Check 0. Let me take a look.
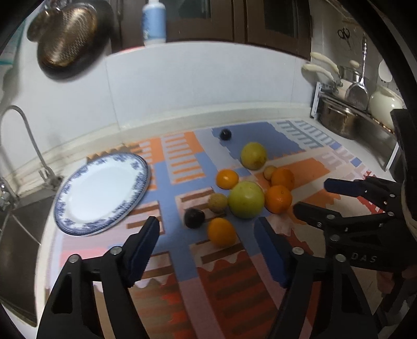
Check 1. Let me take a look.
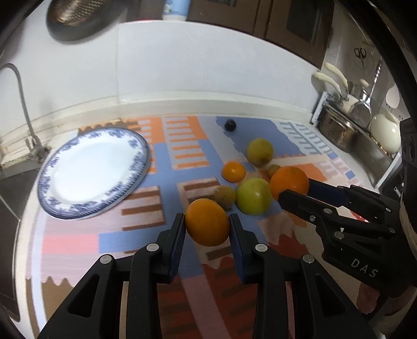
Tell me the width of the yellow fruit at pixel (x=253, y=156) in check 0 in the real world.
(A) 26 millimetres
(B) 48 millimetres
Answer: (B) 48 millimetres
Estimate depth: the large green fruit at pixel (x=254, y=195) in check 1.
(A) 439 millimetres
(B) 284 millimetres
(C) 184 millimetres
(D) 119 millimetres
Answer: (C) 184 millimetres
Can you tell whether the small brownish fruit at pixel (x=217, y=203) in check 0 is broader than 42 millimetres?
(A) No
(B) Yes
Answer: (A) No
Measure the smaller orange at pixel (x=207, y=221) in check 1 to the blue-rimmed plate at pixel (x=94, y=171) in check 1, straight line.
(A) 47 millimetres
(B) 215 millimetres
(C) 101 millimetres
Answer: (B) 215 millimetres
